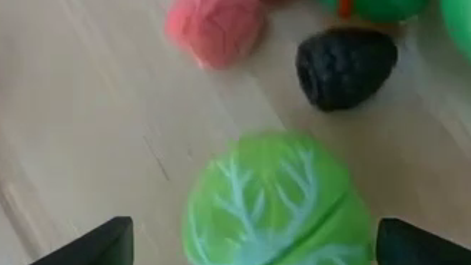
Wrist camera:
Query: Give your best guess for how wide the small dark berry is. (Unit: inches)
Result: approximately 1.0 inches
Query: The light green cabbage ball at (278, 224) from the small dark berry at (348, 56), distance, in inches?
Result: approximately 1.9 inches
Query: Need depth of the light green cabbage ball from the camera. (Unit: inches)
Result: approximately 4.1 inches
